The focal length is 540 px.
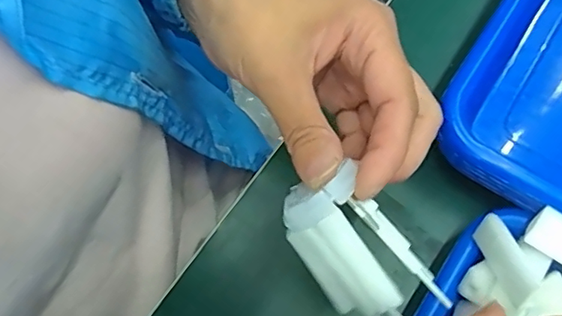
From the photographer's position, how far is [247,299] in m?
0.32

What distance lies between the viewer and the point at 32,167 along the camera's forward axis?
222mm

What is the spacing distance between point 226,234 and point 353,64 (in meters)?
0.14

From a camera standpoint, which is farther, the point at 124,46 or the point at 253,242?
the point at 253,242

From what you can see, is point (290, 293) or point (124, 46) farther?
point (290, 293)

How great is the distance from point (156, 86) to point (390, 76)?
0.390ft

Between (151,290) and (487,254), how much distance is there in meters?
0.20

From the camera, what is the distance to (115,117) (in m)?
0.25

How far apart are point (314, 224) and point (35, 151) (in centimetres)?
11.4

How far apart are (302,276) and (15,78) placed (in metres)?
0.18

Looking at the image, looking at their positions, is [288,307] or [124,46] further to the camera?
[288,307]

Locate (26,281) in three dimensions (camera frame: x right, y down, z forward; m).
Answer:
(-0.113, 0.056, 0.245)

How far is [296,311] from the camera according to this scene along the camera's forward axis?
0.31 metres

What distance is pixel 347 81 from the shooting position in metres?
0.26

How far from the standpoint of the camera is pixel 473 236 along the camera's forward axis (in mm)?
271

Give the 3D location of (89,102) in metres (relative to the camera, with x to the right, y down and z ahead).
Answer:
(-0.079, -0.022, 0.234)

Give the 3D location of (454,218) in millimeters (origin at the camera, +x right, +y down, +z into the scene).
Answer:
(102, 36, 313)

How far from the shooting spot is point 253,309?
1.038 ft

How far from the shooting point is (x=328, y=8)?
9.08 inches

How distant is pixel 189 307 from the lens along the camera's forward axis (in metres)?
0.32

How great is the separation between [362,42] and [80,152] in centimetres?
12.9
